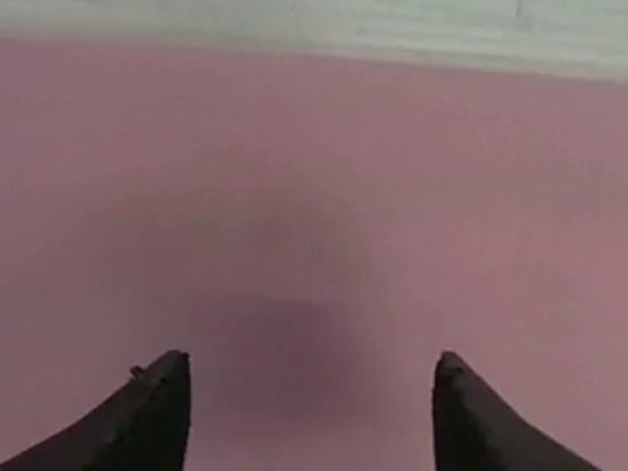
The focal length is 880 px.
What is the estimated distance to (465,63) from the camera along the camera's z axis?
17.0cm

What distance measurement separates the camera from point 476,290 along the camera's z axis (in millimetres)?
176

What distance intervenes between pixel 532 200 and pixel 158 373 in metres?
0.08

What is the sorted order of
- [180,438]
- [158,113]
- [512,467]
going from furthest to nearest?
[158,113], [180,438], [512,467]

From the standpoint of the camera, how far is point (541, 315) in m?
0.18

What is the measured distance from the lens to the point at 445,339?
177 mm

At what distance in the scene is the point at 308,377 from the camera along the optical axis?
6.94 inches

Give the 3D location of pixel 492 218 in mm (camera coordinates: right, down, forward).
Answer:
(36, -3, 174)

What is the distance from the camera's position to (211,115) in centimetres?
16.8

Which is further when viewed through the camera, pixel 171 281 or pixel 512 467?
pixel 171 281

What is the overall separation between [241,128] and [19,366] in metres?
0.06

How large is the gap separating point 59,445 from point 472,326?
0.316 ft

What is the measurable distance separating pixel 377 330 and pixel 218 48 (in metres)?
0.06

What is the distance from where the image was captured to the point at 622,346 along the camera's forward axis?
0.18 m

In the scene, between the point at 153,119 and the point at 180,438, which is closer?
the point at 180,438

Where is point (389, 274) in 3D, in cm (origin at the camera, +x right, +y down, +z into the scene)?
(1.5, 0.8, 17.5)

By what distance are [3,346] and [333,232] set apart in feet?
0.22

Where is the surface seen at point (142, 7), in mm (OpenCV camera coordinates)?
(-31, -42, 164)

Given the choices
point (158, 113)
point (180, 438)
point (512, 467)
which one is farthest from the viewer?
point (158, 113)

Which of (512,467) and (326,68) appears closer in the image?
(512,467)

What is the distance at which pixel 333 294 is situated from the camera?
0.572 feet

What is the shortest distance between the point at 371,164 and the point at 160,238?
4.3cm

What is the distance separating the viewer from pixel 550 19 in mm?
170
